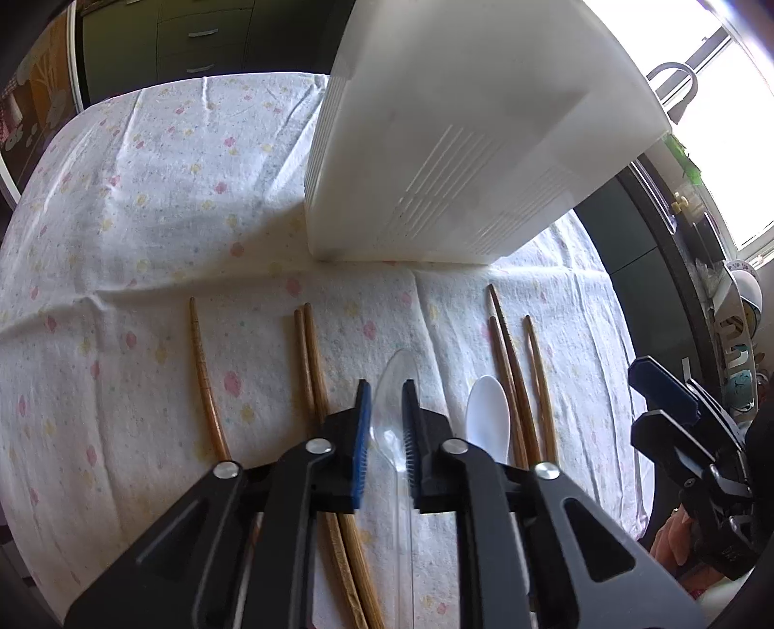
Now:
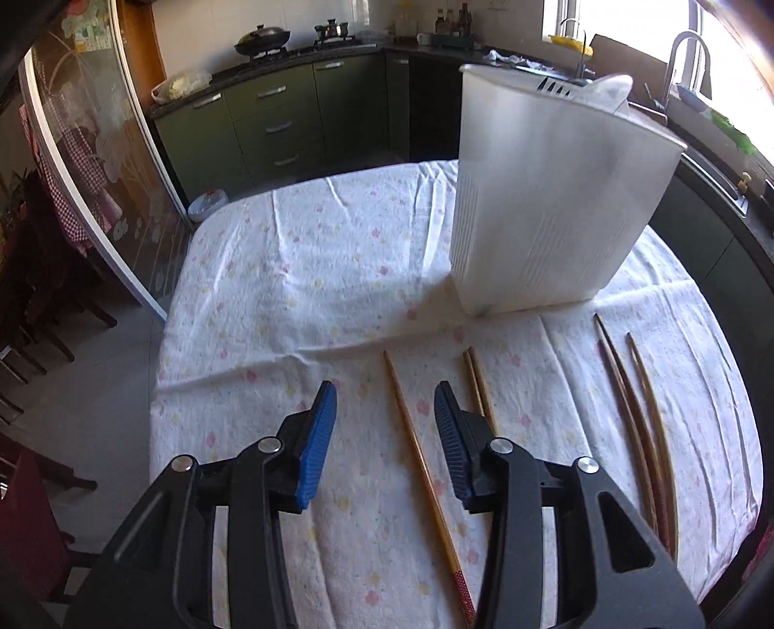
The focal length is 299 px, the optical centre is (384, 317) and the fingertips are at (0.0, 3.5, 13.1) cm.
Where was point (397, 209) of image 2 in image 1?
[267, 117]
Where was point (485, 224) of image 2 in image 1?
[346, 135]
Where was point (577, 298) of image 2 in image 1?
[470, 260]
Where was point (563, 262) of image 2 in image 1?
[460, 210]
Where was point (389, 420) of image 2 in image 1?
[189, 397]
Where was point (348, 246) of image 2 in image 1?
[191, 155]
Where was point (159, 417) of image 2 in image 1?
out of view
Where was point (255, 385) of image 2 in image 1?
[55, 337]
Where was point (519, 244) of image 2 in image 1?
[398, 170]
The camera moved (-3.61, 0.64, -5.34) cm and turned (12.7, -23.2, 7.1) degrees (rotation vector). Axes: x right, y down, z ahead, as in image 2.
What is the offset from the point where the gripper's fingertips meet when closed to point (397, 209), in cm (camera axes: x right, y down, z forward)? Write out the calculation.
Match in image 1: (267, 117)
Lens distortion: too large to triangulate
Depth ~ 29.2 cm
Right of the camera ~ 1.3 cm
Down from the camera ~ -11.1 cm
From the fingertips = (right, down, depth) - fingertips = (1.3, -11.1, 29.2) - (0.0, 3.5, 13.1) = (1.3, -14.6, 16.1) cm
Would the fingertips close on that exact spot? no
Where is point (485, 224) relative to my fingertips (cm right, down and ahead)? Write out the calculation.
Match in image 1: (346, 135)
Lens distortion: too large to triangulate
Depth ~ 14.4 cm
Right of the camera ~ 5.2 cm
Down from the camera ~ -4.8 cm
From the fingertips = (right, down, depth) - fingertips = (5.2, -4.8, 14.4) - (0.0, 3.5, 13.1) = (5.2, -8.3, 1.3) cm
Would the fingertips close on that exact spot? no
